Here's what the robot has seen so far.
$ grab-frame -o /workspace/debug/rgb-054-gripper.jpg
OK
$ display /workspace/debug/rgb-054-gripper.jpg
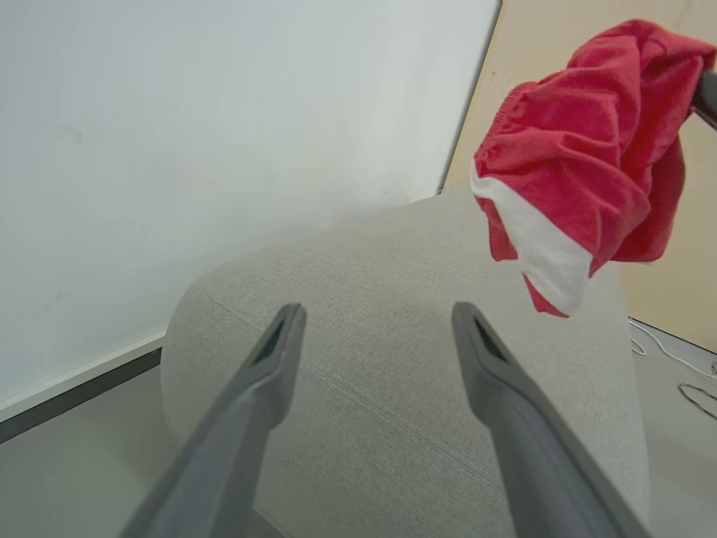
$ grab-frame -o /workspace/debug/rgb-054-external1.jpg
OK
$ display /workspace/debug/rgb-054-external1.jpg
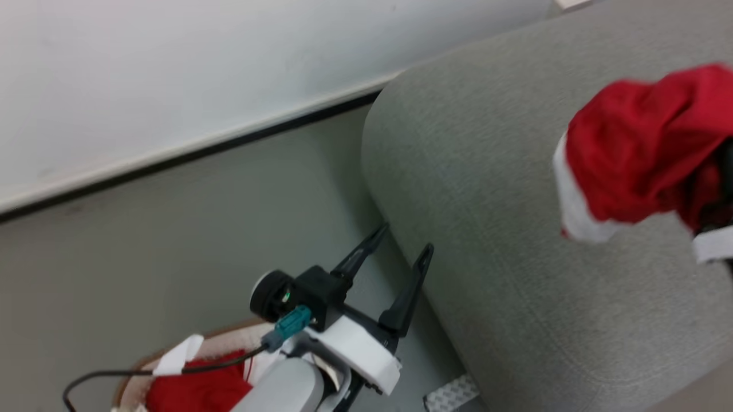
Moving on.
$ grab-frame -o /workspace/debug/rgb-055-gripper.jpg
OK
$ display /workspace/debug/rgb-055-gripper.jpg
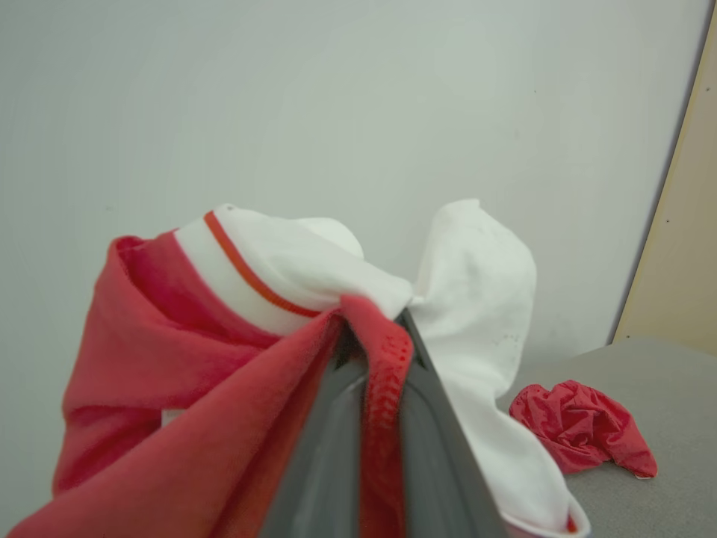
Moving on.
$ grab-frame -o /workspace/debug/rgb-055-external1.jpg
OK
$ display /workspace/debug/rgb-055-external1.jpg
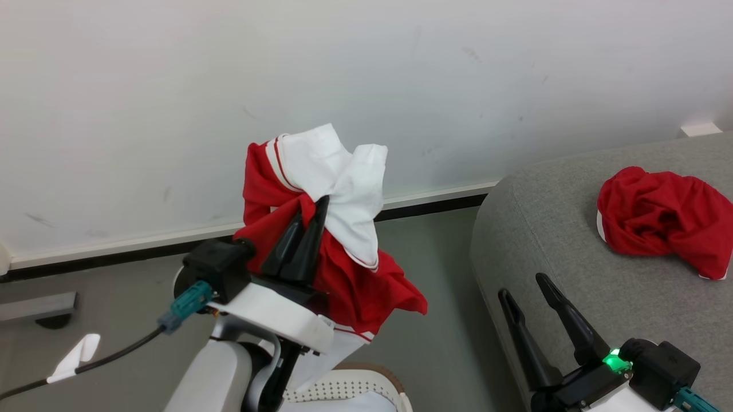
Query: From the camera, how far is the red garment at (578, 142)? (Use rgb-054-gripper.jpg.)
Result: Around 8.0 in.
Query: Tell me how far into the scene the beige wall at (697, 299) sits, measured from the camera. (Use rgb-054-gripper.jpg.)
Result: Approximately 48.3 in.
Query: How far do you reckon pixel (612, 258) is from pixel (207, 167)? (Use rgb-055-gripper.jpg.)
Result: Around 56.1 in, point to point.
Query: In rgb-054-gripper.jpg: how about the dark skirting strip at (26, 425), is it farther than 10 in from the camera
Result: Yes
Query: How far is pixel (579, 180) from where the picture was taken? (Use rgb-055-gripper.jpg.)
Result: 41.6 in or so.
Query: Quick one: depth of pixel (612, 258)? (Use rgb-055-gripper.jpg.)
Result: The camera is 52.5 in from pixel (612, 258).
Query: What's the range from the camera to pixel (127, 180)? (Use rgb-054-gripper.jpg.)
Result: Maybe 21.4 in.
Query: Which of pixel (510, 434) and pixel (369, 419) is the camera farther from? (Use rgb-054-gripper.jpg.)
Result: Pixel (369, 419).
